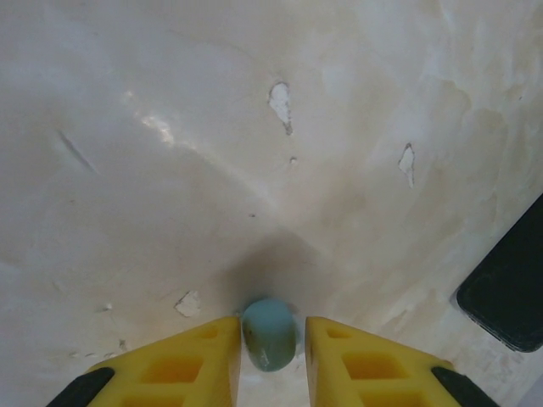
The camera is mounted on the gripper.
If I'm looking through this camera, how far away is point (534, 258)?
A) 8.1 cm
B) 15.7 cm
B
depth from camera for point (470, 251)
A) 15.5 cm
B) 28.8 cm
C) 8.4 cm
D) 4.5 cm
A
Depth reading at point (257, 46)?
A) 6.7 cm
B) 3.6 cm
A
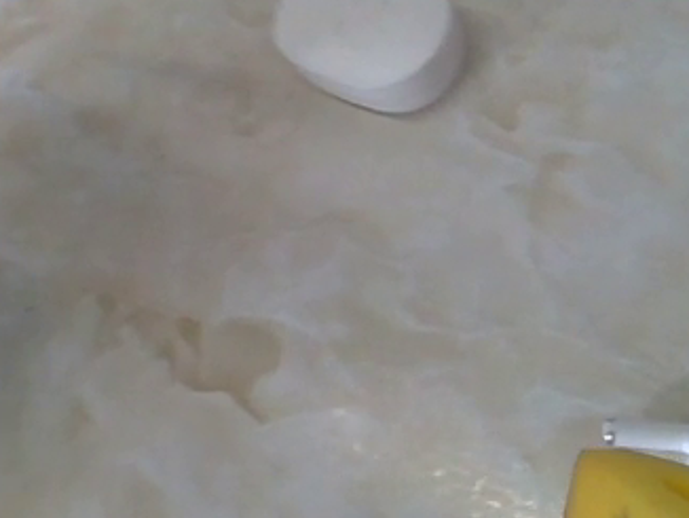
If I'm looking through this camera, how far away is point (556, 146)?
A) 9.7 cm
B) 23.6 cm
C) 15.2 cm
B
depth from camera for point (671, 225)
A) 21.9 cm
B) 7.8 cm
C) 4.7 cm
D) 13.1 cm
A
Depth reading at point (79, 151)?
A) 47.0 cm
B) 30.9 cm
B
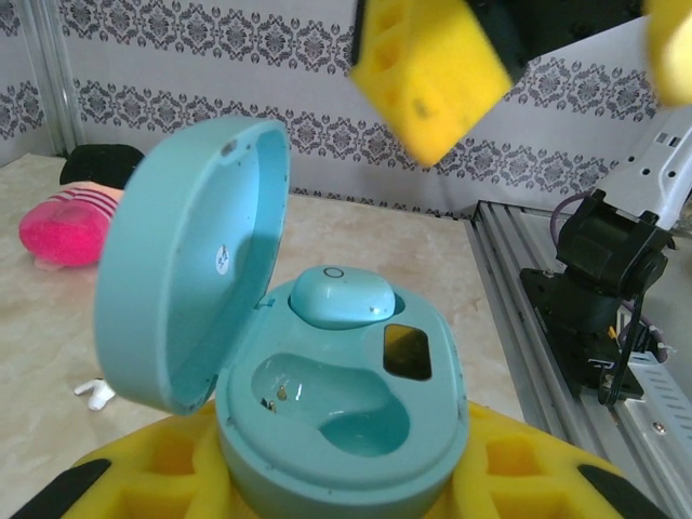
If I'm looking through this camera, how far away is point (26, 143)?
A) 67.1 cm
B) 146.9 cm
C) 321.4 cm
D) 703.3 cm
A
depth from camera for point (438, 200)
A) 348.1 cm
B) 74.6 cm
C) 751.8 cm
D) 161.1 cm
B
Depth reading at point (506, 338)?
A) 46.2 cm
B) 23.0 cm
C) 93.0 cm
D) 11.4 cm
A
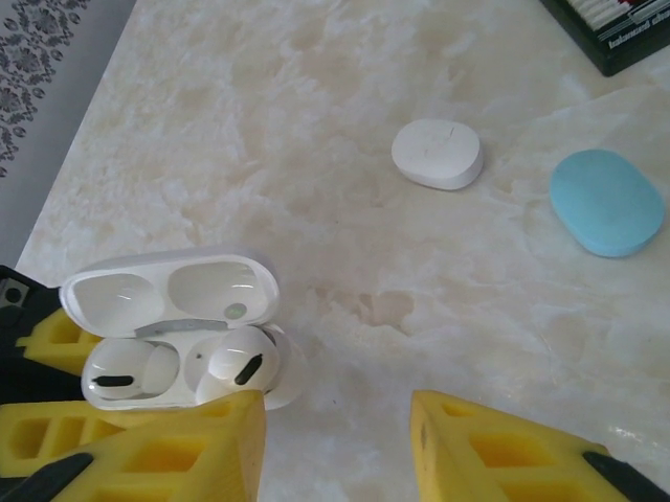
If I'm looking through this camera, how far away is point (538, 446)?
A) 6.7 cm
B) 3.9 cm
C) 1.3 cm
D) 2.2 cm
A
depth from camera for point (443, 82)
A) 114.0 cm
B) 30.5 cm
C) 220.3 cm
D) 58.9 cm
B
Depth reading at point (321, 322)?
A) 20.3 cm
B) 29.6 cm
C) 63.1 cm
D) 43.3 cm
B
